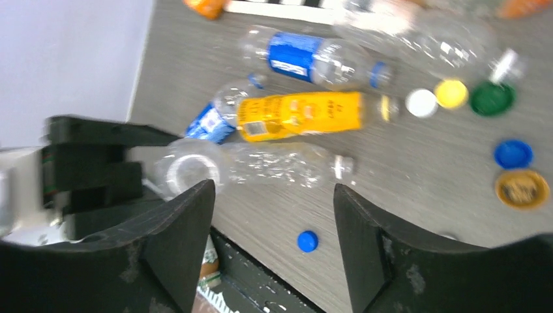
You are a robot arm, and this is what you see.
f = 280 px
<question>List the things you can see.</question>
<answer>There are several plastic bottles, some loose caps in various colours, a grey surface and black gripper fingers.</answer>
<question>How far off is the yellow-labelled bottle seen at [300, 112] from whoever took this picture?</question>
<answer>Relative to the camera, the yellow-labelled bottle seen at [300, 112] sits at a depth of 36.0 centimetres.</answer>
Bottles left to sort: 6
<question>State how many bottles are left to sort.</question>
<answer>6 bottles</answer>
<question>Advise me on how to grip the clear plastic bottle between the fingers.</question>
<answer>Grip it gently around the middle.</answer>
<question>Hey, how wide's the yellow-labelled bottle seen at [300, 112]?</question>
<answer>The physical width of the yellow-labelled bottle seen at [300, 112] comes out to 5.2 centimetres.</answer>
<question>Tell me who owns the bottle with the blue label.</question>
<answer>I can't tell who owns it from the photo.</answer>
